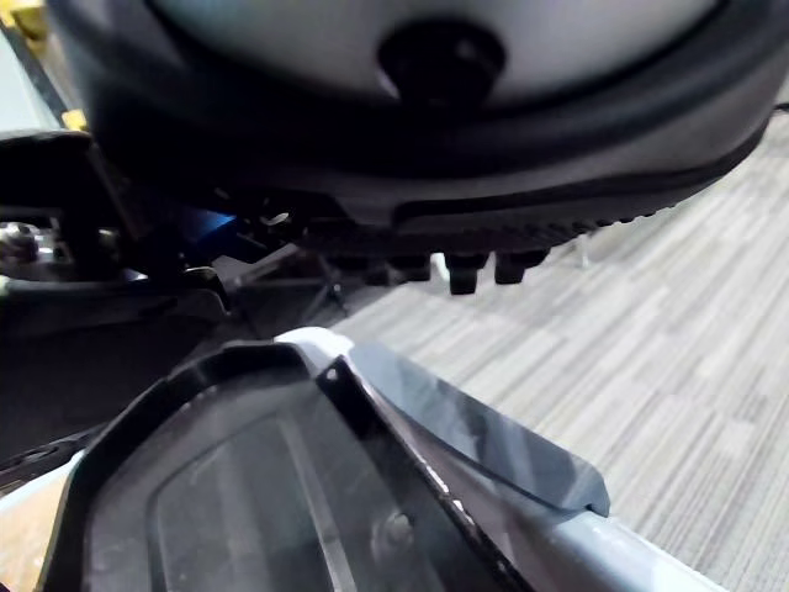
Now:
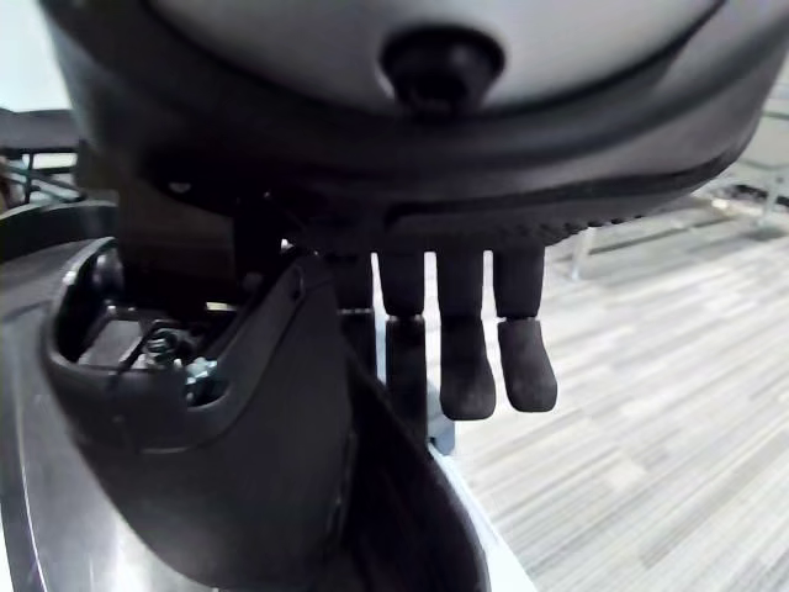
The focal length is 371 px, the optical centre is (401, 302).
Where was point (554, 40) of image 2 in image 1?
moved
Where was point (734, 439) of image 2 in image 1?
out of view
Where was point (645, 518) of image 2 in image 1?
[778, 474]
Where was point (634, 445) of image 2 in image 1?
[729, 403]
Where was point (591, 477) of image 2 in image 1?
[704, 455]
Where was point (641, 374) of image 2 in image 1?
[698, 329]
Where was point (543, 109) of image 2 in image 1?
on the gripper
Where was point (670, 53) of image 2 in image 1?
on the gripper
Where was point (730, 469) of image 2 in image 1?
out of view
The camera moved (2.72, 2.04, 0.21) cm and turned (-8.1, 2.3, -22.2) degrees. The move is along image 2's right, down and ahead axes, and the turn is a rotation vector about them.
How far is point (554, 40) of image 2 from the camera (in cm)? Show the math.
In image 1: it moved, so can't triangulate
Estimated depth ≈ 4.2 cm
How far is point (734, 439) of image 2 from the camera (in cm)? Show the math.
In image 1: out of view, so can't triangulate
Estimated depth ≈ 105.0 cm
